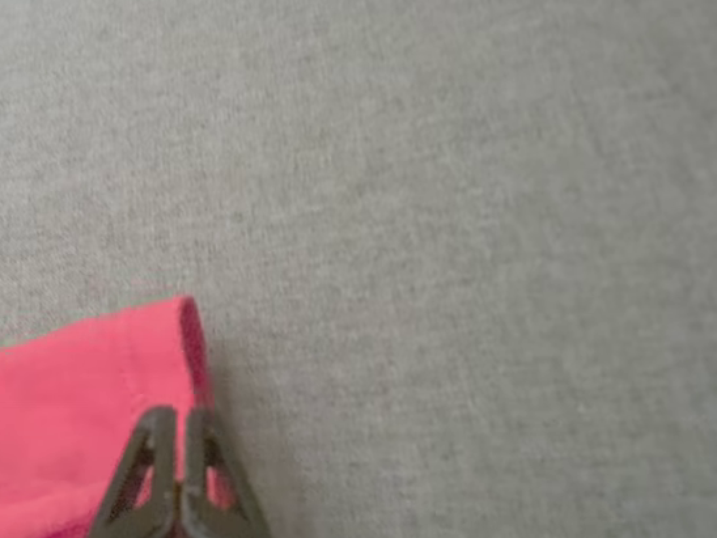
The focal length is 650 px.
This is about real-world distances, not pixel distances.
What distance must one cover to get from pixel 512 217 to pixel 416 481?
0.063 m

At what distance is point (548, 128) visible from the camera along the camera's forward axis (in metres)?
0.172

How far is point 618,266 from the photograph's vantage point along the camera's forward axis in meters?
0.154

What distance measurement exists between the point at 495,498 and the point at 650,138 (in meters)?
0.087

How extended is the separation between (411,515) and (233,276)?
0.070 m

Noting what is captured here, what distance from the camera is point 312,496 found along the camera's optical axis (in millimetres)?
136

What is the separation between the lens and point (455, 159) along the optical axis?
17.1 centimetres

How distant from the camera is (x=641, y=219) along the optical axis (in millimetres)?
159

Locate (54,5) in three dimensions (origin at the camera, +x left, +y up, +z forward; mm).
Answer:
(108, 97, 230)

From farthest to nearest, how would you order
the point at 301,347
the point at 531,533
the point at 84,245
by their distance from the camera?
the point at 84,245
the point at 301,347
the point at 531,533

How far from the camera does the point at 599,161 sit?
0.167 m

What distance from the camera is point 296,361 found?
0.494 feet

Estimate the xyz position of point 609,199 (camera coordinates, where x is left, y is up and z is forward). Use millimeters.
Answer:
(-52, 14, 162)

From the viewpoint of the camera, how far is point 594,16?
0.614ft

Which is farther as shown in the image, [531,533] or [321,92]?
[321,92]

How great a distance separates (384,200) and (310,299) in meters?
0.030

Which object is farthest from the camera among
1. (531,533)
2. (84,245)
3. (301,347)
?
(84,245)

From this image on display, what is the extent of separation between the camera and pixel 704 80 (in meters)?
0.174

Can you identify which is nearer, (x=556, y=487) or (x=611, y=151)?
(x=556, y=487)

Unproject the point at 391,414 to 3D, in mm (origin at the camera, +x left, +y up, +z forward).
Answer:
(-7, -31, 143)

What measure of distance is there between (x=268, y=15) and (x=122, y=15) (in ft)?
0.175

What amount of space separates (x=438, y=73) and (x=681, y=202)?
6.3 cm

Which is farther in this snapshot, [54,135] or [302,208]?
[54,135]
